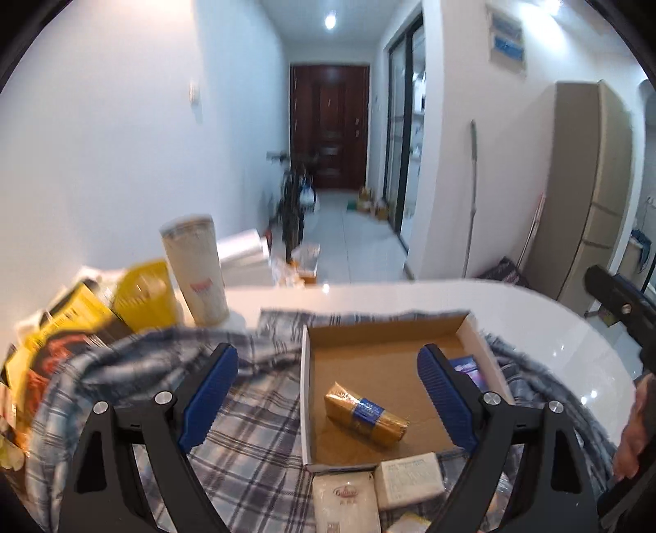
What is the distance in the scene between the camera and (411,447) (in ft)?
0.721

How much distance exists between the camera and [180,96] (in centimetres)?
73.5

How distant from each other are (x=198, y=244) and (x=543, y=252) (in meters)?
2.017

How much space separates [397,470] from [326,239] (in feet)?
7.754

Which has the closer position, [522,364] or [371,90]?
[522,364]

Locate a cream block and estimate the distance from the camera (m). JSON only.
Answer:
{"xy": [410, 478], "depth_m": 0.155}

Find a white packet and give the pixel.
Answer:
(347, 502)

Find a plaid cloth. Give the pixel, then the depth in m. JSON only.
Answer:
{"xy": [263, 414], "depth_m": 0.257}

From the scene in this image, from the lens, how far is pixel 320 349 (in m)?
0.339

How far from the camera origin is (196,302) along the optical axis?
0.348 metres

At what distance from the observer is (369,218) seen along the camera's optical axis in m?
2.967

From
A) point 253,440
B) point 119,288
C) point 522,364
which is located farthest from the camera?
point 119,288

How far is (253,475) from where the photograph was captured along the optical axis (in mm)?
193

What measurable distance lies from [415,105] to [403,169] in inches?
26.70

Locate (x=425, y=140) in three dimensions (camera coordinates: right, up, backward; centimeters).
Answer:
(62.6, 87.1, -135.5)

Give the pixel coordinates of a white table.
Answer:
(554, 328)

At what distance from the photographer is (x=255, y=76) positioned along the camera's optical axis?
157.7cm

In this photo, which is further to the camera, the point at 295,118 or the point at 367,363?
the point at 295,118

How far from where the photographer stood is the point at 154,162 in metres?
0.699

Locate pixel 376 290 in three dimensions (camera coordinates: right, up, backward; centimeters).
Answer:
(9.5, -2.7, -48.3)

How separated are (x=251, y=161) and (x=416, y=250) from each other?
4.877 ft
